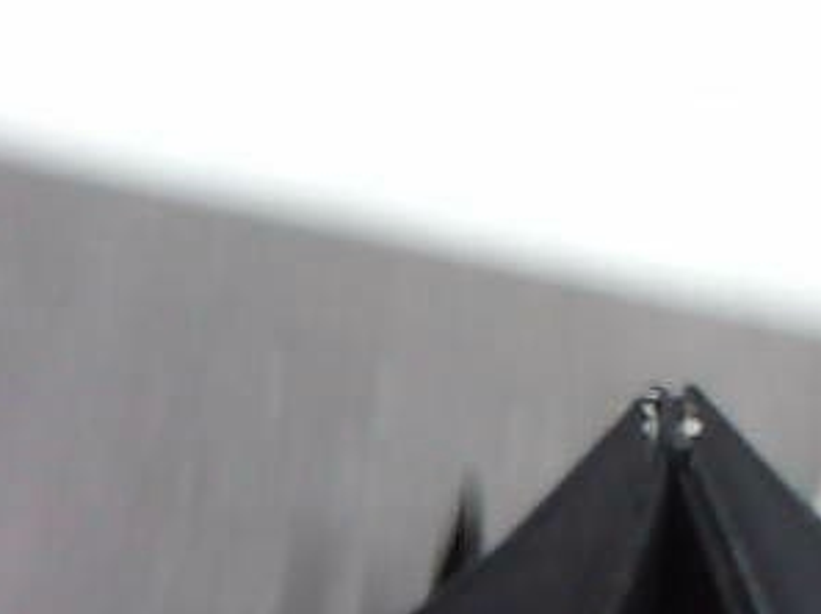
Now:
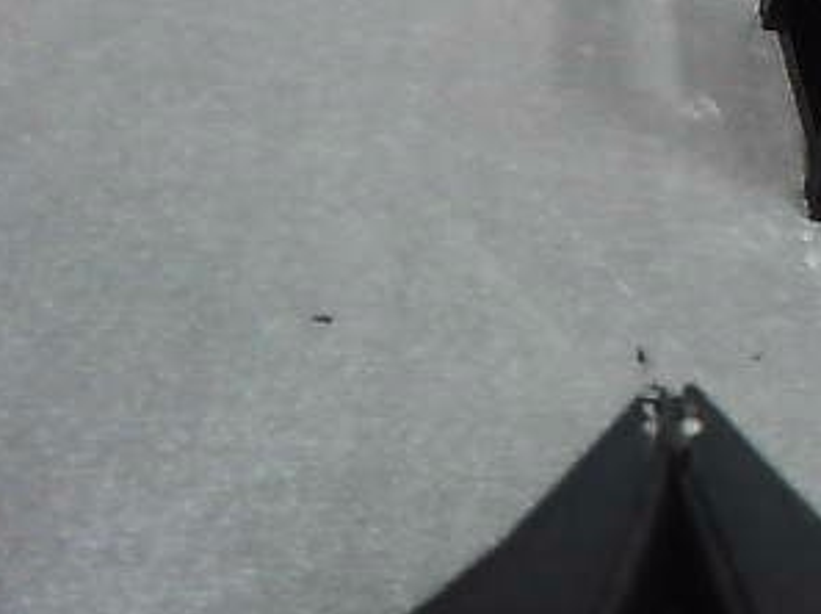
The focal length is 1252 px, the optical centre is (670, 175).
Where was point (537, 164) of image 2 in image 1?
out of view
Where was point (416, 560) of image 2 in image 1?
out of view
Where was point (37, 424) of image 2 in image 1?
out of view
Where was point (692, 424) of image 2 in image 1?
on the gripper
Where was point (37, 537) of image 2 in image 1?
out of view
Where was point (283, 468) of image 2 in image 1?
out of view
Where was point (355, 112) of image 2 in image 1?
out of view
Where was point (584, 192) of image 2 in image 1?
out of view
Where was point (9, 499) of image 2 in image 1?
out of view
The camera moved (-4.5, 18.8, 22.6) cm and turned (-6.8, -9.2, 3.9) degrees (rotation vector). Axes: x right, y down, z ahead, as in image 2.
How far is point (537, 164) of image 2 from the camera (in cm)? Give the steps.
Match in image 1: out of view, so can't triangulate
Depth by eye ≈ 34.5 cm
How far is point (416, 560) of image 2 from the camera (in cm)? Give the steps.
Match in image 1: out of view, so can't triangulate
Depth by eye ≈ 24.0 cm
